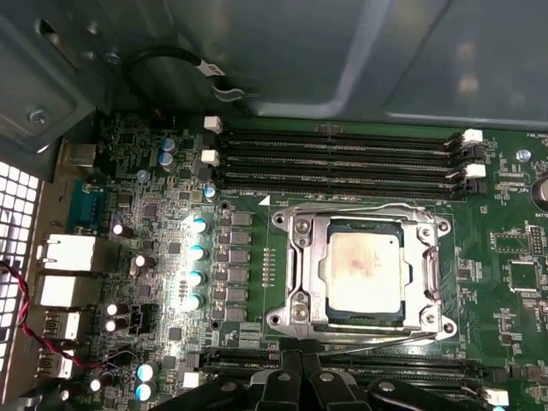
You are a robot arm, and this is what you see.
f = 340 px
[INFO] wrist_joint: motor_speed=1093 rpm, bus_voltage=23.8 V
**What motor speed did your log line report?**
1093 rpm

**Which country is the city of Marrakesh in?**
Morocco

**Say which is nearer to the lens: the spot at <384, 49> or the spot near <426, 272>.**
The spot at <384, 49>.

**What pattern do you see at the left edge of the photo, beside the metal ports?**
There is a grid of dark lines with bright openings between them.

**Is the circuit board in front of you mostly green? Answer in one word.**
Yes

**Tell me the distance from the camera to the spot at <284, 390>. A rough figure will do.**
94 mm.

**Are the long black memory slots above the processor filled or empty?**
The memory slots above the processor look empty.

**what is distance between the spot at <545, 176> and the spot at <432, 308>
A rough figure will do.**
106 mm.

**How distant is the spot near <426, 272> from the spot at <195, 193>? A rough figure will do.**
136 mm.

